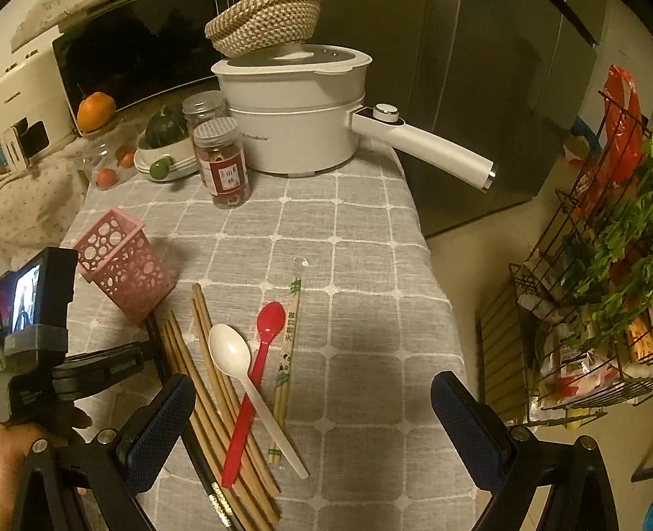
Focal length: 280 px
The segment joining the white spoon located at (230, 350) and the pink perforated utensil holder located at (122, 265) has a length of 131 mm.
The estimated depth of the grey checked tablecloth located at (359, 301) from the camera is 289 mm.
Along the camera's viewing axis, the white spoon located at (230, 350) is 239 mm out.
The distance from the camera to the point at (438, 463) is 185 mm.
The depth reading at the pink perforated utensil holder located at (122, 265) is 211 mm.
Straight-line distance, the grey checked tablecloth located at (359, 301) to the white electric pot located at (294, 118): 241 mm.
